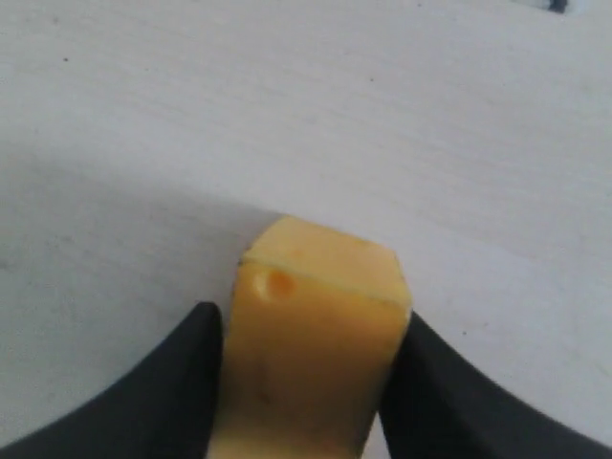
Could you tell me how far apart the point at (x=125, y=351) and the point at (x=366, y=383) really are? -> 6.9 cm
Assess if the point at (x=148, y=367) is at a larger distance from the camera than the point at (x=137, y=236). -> no
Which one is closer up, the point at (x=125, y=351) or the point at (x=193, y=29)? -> the point at (x=125, y=351)
